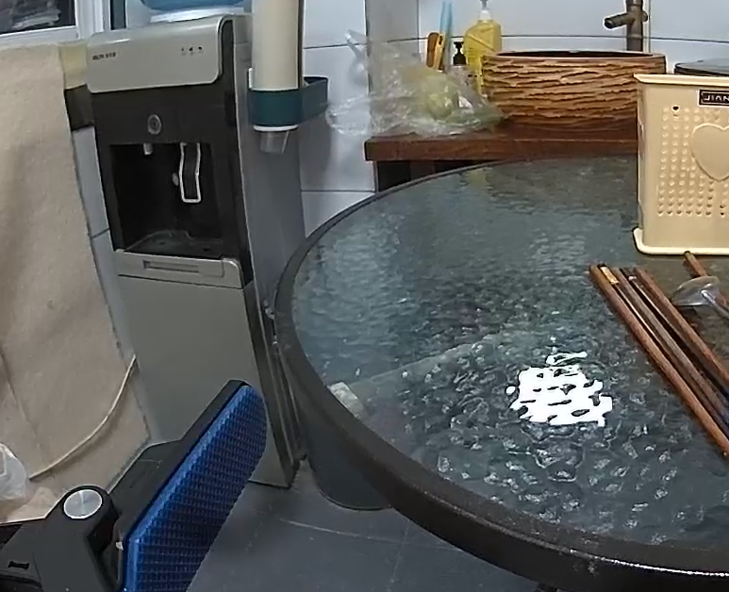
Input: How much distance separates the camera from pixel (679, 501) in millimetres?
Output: Around 221 mm.
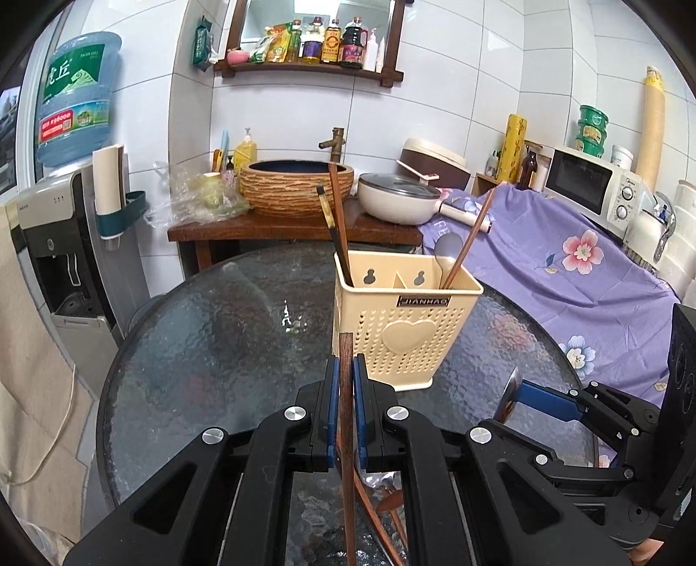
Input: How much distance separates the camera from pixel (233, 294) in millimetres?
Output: Around 447 mm.
